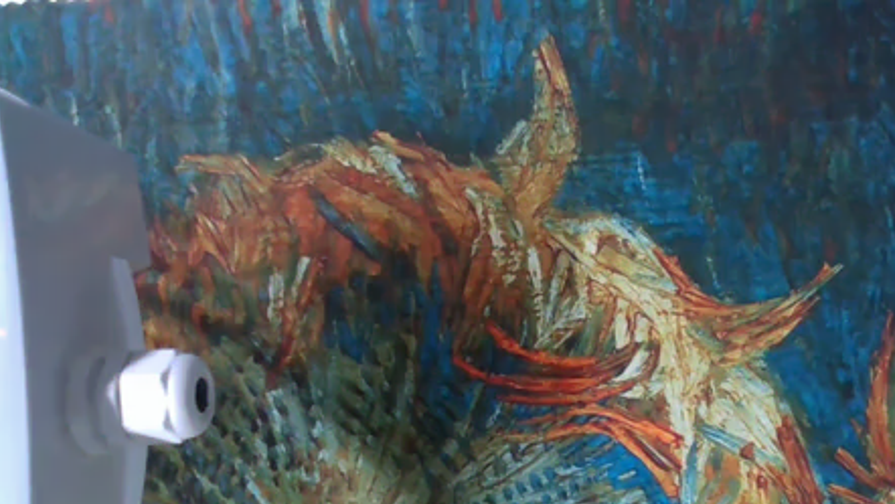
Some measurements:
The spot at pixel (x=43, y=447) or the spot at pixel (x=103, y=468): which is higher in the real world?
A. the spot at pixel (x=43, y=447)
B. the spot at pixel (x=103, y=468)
A
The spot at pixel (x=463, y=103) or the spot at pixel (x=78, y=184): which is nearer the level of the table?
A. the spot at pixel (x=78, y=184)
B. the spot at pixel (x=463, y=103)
B
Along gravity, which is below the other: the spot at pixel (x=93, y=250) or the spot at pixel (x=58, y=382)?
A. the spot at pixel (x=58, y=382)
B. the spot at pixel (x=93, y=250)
B
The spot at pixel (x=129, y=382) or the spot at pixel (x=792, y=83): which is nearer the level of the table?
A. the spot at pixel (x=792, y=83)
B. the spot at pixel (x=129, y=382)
A
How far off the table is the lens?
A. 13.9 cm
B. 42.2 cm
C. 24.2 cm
B
